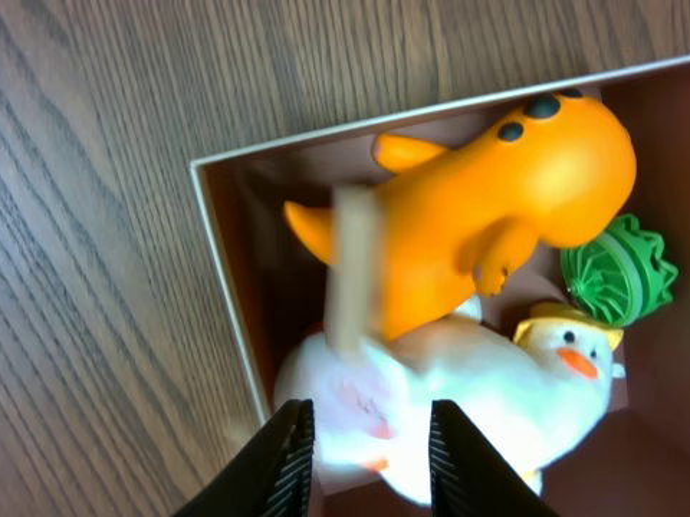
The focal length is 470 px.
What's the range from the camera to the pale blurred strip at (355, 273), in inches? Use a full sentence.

The pale blurred strip at (355, 273) is at a depth of 6.7 inches.

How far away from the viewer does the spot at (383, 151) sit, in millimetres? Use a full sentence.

Relative to the camera, the spot at (383, 151) sits at a depth of 214 millimetres.

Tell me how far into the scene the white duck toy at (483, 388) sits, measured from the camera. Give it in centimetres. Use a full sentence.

The z-distance from the camera to the white duck toy at (483, 388) is 17.4 centimetres.

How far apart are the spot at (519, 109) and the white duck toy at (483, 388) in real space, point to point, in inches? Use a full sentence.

The white duck toy at (483, 388) lies at a distance from the spot at (519, 109) of about 4.3 inches.

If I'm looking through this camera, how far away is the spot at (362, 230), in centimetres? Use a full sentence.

From where the picture was taken, the spot at (362, 230) is about 16.9 centimetres away.

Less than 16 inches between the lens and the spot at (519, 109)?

yes

